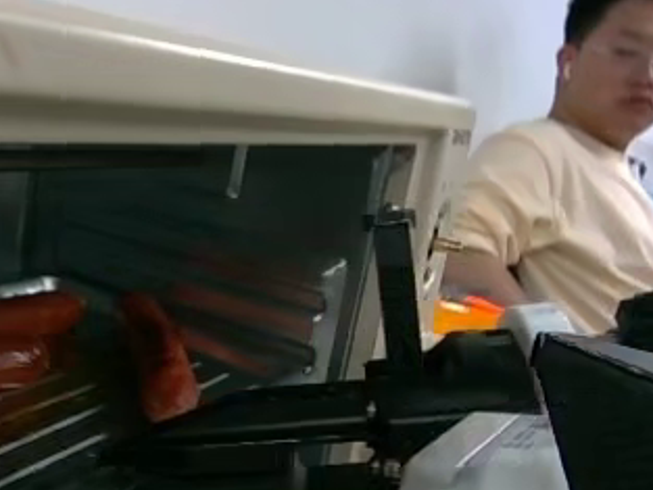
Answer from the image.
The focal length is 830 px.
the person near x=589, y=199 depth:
118 cm
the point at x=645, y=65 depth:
117 cm
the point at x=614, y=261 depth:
117 cm
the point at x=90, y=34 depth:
13 cm
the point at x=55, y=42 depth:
12 cm
